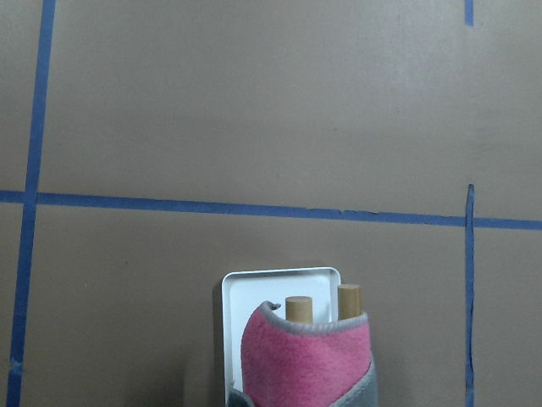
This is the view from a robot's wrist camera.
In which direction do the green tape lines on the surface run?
The tape lines are blue, not green.
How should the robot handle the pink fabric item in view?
It should grasp the fabric gently by a free edge and lift it slowly to avoid disturbing the objects beside it.
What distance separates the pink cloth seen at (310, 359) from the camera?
220 mm
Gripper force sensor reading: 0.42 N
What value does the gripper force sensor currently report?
The gripper force sensor reports 0.42 N.
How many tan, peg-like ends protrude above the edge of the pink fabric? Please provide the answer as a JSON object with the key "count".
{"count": 2}
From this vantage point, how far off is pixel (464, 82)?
405 mm
